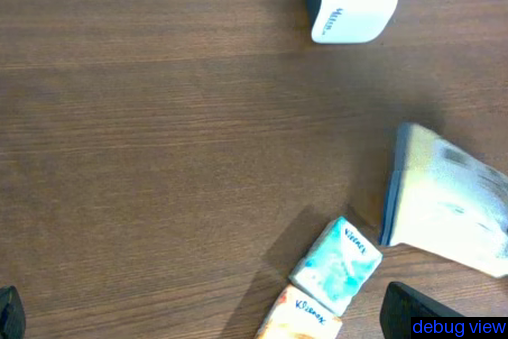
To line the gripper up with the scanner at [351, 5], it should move 16 centimetres right and 7 centimetres up.
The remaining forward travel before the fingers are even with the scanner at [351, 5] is 37 centimetres.
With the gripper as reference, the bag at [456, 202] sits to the right.
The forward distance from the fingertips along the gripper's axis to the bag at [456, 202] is 23 centimetres.
